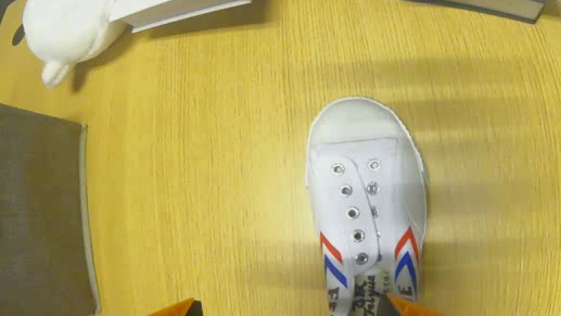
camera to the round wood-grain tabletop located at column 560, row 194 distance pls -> 22.1 centimeters
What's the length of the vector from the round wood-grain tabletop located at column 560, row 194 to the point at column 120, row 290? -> 45.1 centimeters
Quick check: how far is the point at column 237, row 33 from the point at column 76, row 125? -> 23.6 centimeters
